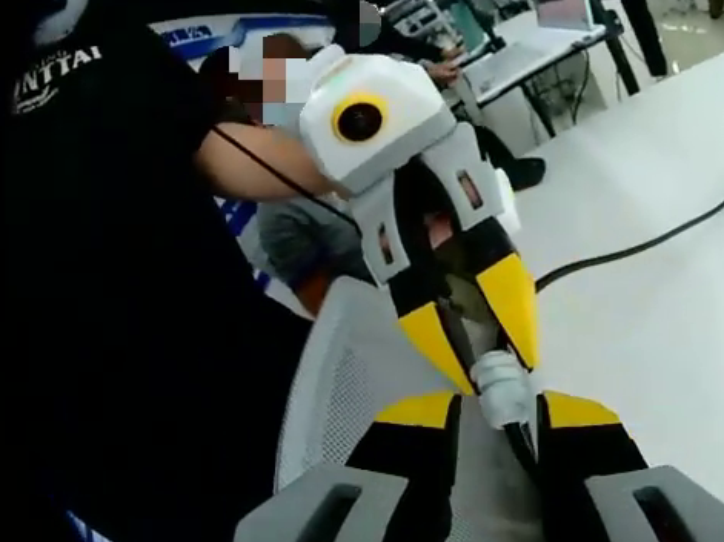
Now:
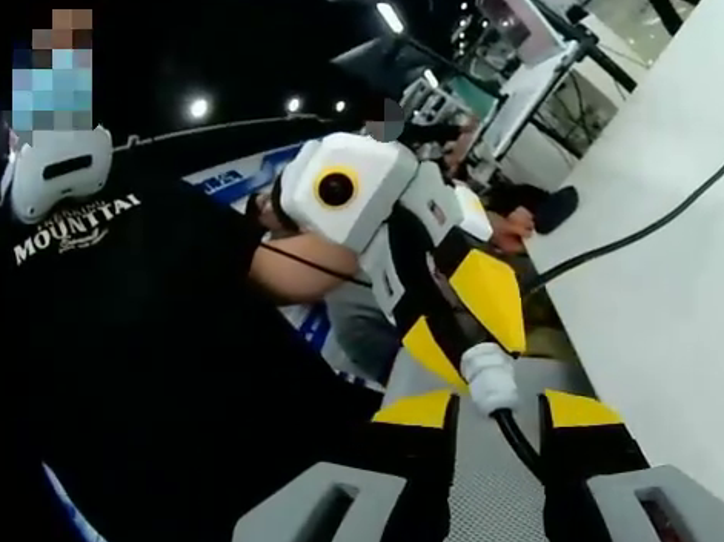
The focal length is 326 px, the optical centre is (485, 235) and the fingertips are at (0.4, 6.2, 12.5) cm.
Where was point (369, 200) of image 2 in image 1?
[389, 144]
